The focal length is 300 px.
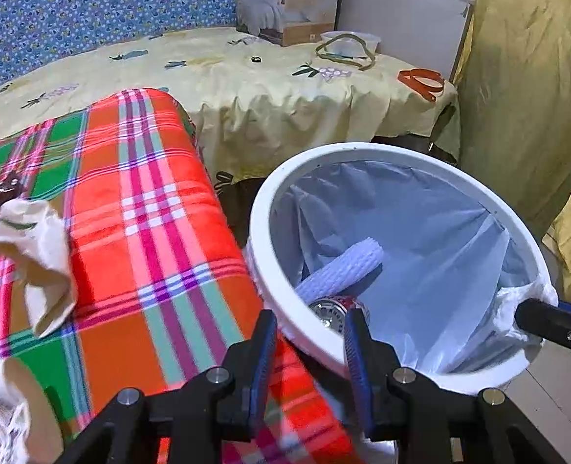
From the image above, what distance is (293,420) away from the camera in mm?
110

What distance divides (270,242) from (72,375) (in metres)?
0.14

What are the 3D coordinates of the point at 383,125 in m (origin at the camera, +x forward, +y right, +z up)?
(0.740, 0.256, 0.286)

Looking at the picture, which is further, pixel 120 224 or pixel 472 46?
pixel 472 46

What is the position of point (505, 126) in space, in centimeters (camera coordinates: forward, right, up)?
(69.6, 66.1, 33.0)

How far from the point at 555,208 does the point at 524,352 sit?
35.97 inches

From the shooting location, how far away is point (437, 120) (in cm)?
85.8

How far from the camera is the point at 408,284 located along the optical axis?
30.6 cm

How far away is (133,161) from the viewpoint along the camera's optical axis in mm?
236

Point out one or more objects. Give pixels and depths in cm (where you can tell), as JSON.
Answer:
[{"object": "yellow curtain", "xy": [558, 75]}, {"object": "white bin", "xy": [362, 151], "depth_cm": 27.8}, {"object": "yellow cloth", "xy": [265, 75], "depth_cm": 65.1}, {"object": "orange strap", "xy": [421, 80], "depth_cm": 75.6}, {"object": "can", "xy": [336, 310], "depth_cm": 25.6}, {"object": "bluish foam sleeve", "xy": [348, 266], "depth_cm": 30.2}]

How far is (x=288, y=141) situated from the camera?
630mm

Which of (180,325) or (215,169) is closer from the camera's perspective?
(180,325)

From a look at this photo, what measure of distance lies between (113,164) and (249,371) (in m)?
0.23

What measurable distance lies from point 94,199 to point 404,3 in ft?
3.98

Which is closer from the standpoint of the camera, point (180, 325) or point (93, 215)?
point (180, 325)

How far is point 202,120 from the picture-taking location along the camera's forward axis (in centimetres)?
51.3

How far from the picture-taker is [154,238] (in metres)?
0.17

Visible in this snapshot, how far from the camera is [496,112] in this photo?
27.99 inches
